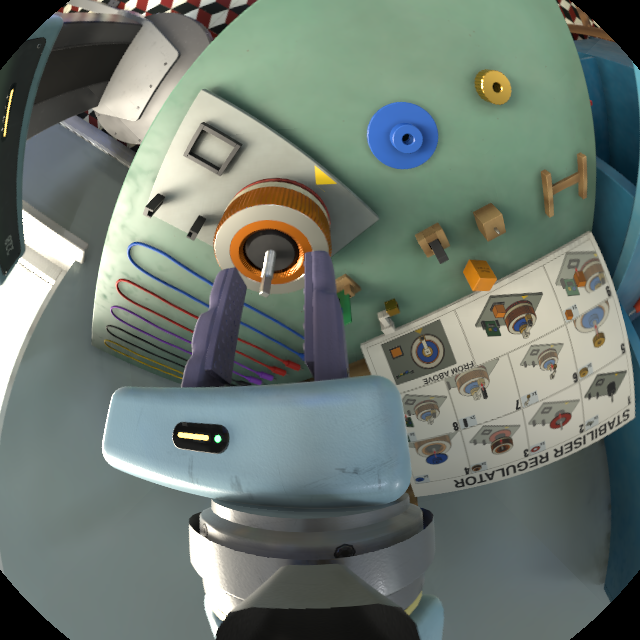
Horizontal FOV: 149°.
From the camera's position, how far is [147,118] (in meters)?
0.407

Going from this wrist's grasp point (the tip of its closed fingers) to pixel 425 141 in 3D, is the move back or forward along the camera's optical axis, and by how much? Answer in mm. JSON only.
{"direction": "forward", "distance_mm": 26}

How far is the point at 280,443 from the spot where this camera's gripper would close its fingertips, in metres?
0.085

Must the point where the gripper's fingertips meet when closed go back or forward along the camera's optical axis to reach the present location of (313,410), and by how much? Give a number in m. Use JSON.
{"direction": "back", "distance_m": 0.061}

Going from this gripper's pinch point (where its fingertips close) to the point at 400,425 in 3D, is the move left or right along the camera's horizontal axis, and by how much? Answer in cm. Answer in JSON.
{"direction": "right", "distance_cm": 2.5}

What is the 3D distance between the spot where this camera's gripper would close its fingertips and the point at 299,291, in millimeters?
175

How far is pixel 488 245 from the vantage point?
0.744 ft

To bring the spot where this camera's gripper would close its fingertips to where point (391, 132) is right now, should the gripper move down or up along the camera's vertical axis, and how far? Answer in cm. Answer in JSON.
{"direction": "up", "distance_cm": 11.1}

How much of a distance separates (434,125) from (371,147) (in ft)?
0.180

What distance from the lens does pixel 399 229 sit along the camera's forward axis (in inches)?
8.60

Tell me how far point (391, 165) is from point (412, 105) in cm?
5.4

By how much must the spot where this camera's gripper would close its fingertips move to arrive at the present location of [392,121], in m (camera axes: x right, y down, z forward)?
(0.059, -0.118, 0.016)

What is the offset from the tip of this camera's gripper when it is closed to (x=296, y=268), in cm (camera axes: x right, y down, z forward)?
(-1.2, -1.5, 7.6)

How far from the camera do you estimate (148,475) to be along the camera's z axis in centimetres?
5.0

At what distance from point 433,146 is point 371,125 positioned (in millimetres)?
53

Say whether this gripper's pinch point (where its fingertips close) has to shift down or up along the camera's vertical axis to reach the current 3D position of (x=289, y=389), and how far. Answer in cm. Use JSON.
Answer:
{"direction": "down", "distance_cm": 4.4}

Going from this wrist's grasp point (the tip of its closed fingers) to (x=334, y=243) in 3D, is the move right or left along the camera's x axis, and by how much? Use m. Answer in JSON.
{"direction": "right", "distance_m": 0.020}

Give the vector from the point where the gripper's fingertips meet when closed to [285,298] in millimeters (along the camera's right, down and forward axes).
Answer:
(-36, 0, 184)

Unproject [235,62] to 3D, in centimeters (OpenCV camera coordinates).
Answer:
(-5.7, -17.4, 9.1)

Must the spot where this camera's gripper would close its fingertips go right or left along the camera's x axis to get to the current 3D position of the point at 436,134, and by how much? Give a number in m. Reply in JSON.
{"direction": "right", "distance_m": 0.096}
